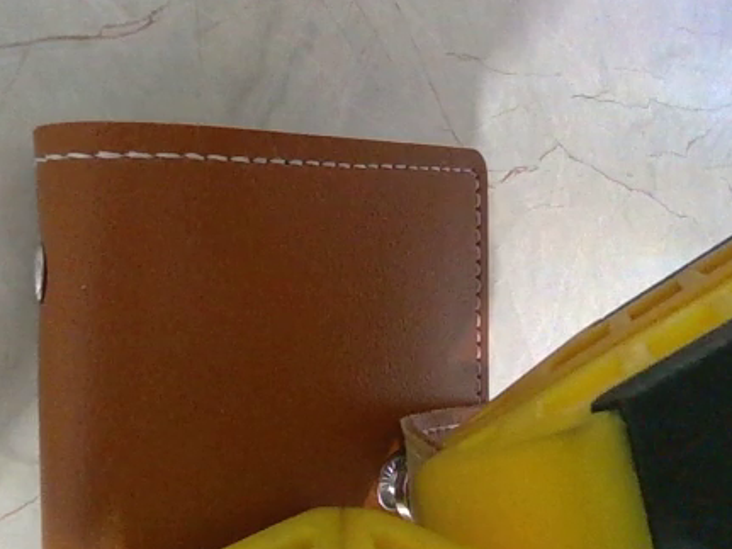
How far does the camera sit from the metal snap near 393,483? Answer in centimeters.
10.0 centimeters, roughly.

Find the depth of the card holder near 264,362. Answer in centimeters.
About 8.4 centimeters.

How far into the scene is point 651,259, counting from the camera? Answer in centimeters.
21.4 centimeters.

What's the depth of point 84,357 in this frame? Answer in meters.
It's 0.070 meters away.

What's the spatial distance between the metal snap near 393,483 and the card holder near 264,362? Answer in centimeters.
3.1 centimeters

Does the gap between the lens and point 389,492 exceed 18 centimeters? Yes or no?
No

